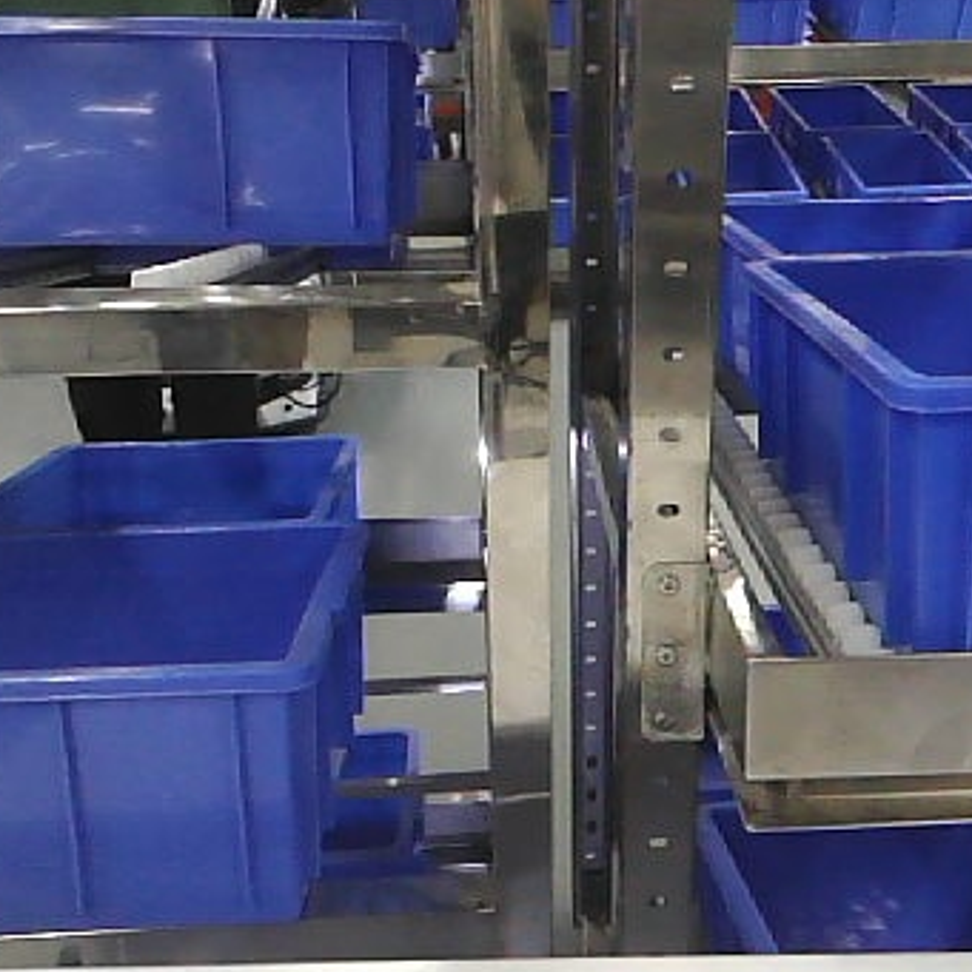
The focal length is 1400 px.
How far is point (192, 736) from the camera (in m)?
0.842
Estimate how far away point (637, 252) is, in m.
0.765
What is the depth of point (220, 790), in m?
0.857
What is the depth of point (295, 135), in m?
1.109
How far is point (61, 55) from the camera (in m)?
1.093
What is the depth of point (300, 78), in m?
1.109
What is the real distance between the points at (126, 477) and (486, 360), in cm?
92.8
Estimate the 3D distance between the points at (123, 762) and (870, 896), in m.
0.802
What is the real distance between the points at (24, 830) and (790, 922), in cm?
78.7
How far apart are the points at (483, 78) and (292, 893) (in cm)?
50.7
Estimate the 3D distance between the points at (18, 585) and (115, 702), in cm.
37.8
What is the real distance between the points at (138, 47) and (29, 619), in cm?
46.9
